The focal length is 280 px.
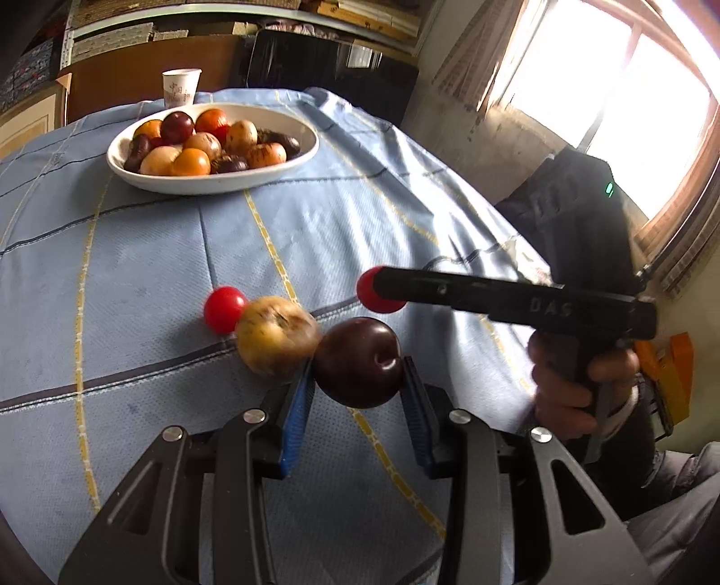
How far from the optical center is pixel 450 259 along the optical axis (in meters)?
0.267

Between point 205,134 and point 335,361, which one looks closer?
point 335,361

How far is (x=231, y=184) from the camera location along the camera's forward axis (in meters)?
0.206

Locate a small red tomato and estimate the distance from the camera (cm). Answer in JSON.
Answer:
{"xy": [224, 309], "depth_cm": 14.1}

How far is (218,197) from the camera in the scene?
228 millimetres

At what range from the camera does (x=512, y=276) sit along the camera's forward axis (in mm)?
306

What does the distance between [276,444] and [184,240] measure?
0.181 metres

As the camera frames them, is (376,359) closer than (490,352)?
Yes

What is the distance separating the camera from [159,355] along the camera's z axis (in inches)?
5.11

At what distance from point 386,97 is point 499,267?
1.489m

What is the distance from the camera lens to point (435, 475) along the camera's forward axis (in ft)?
0.208

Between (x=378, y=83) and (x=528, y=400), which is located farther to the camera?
(x=378, y=83)

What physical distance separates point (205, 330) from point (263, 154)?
17.7 cm

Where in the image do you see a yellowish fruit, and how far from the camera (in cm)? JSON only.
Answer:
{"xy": [277, 335], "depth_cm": 12.6}

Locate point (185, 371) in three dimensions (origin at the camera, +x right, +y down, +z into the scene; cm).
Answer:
(-9.6, 4.2, 13.1)

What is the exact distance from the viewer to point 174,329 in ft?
0.469

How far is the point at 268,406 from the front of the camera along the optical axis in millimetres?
86

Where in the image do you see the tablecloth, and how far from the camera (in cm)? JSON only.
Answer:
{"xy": [149, 252], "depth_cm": 16.6}

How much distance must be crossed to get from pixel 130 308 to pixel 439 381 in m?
0.215

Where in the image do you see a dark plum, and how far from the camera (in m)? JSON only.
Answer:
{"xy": [358, 362], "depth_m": 0.109}

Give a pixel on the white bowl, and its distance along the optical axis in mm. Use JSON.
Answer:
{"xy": [216, 180], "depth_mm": 191}

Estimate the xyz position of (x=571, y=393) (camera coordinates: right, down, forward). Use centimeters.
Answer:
(13.3, 5.9, 12.4)
